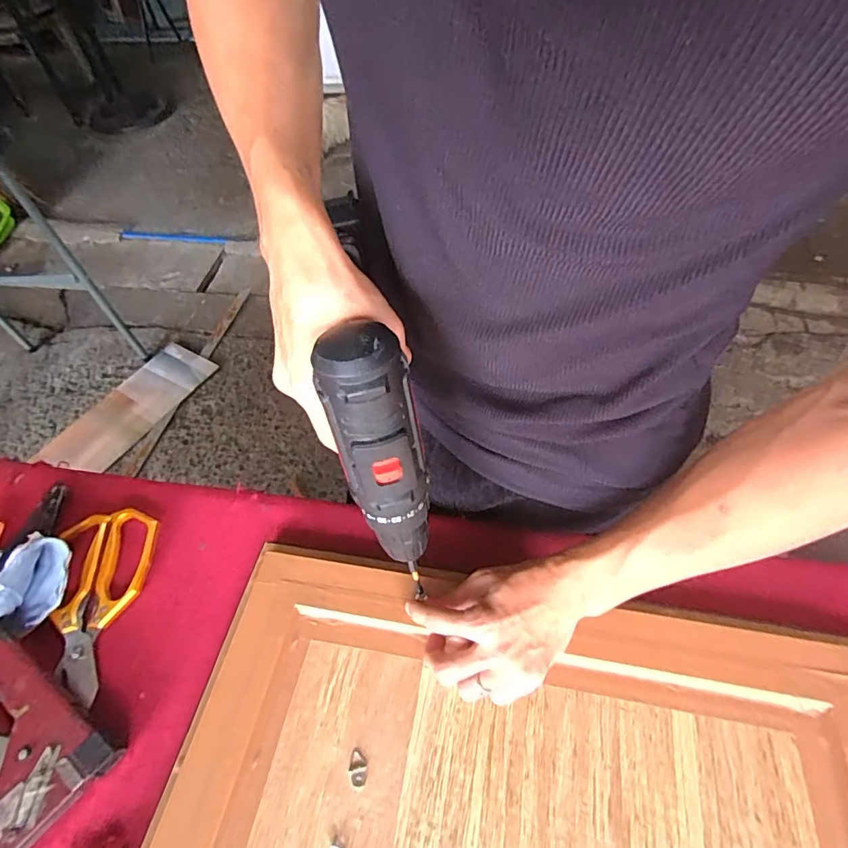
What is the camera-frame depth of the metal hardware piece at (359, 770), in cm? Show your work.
Opposite edges: (360, 749), (355, 788)
Physical span parallel to the image plane ≈ 2.9 cm
Span in pixels = sqrt((360 - 355)^2 + (788 - 749)^2) = 39 px
Focal length ≈ 480 px
Distance from the camera = focal length * physical span / span in pixels = 480 * 2.9 / 39 = 35.7 cm
